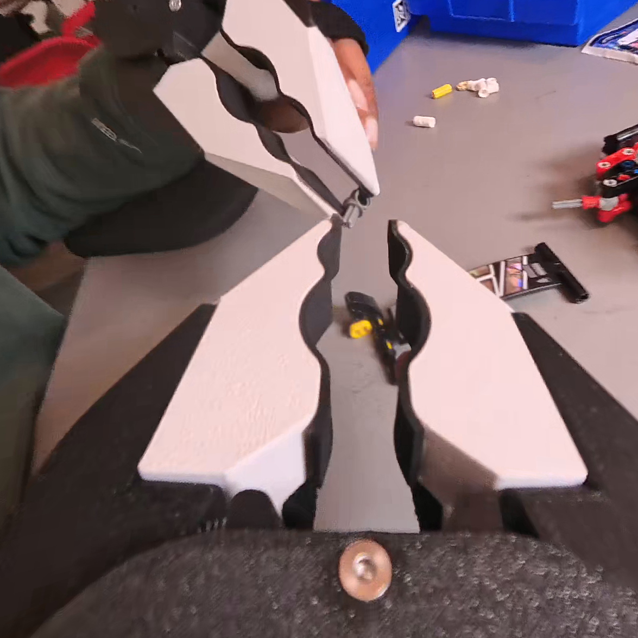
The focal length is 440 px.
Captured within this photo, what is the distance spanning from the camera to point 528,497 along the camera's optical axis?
0.061 m

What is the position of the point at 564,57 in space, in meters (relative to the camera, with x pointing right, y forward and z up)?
(0.216, 0.330, 0.230)

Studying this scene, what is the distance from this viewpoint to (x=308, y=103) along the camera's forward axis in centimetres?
14.8

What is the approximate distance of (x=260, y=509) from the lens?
0.063 m

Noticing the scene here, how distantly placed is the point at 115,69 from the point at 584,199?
0.235m

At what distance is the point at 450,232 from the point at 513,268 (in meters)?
0.059

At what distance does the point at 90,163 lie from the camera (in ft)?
1.094

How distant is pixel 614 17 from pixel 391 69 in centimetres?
21.2

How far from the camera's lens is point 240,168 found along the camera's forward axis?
167mm

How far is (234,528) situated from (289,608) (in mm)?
14

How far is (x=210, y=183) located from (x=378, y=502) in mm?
282

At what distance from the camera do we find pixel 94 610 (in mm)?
54

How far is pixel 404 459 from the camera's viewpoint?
17.9 centimetres

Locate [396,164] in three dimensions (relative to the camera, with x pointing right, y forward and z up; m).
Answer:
(0.063, 0.320, 0.123)

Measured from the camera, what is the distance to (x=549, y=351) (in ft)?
0.265

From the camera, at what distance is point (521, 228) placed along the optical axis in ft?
0.779

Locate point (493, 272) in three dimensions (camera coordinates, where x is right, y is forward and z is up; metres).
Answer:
(0.090, 0.209, 0.025)
